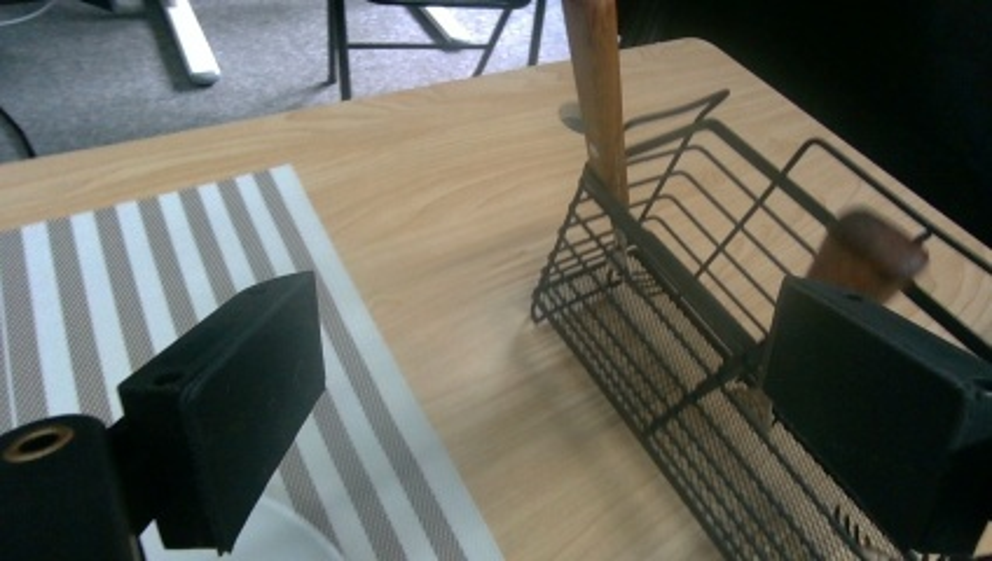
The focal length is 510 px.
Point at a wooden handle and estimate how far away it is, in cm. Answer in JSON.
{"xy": [600, 26], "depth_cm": 14.3}
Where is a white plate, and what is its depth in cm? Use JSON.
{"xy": [277, 536], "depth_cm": 20.2}
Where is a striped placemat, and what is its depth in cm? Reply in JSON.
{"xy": [118, 274], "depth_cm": 27.5}
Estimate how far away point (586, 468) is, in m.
0.258
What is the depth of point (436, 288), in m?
0.308
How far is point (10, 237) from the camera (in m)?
0.277
